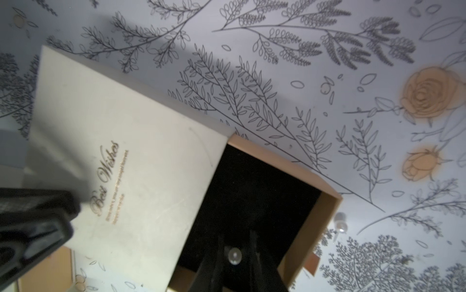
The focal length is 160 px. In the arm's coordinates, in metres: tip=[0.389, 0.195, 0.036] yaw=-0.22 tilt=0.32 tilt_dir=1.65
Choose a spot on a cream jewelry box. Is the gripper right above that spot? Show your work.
Cream jewelry box: pixel (122, 146)
Where the gripper would land: (239, 217)
Error right in the picture ≈ -0.056 m
Error up in the picture ≈ 0.052 m
Picture right, in the arm's axes = (cos(yaw), sin(yaw)) = (cos(-0.22), sin(-0.22)) = (0.976, -0.218)
Picture up, in the arm's axes = (-sin(yaw), cos(yaw)) = (0.218, 0.976)
Move = error right * picture right + error up * picture up = -0.056 * (0.976, -0.218) + 0.052 * (0.218, 0.976) = (-0.043, 0.063) m
Target = tip + move = (0.389, 0.195) + (-0.043, 0.063) = (0.346, 0.258) m
Distance to move = sqrt((-0.043)^2 + 0.063^2) = 0.076 m
Lined up (within 0.02 m)? 0.076 >= 0.02, so no
